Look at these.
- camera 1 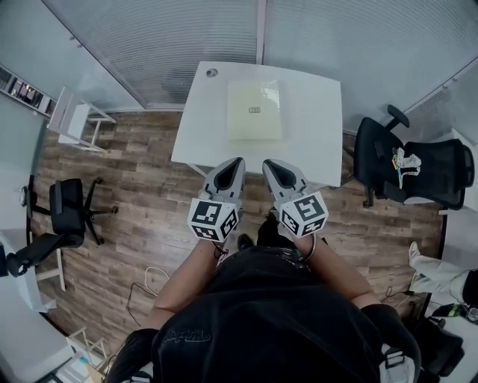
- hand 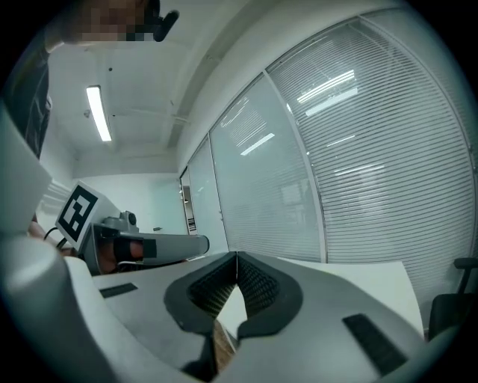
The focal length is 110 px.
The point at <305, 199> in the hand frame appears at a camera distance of 0.65 m.
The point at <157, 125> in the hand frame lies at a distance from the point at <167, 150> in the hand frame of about 0.89 m.
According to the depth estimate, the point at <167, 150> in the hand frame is 2.95 m from the camera.
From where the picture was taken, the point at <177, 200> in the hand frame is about 2.82 m away.
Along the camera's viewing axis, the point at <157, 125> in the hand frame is 2.16 m out.
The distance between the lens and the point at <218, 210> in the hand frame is 1.40 m.
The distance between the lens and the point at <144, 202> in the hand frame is 2.29 m.
